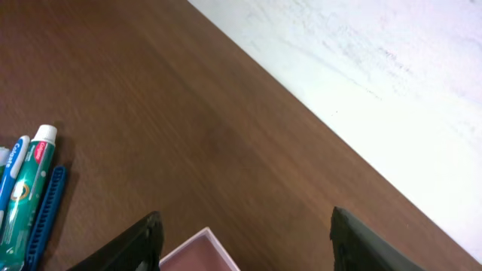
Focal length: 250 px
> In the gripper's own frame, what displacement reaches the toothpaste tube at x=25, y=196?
left by 7.9 inches, down by 3.0 inches and forward by 4.3 inches
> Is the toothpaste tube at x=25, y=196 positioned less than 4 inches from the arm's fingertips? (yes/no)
no
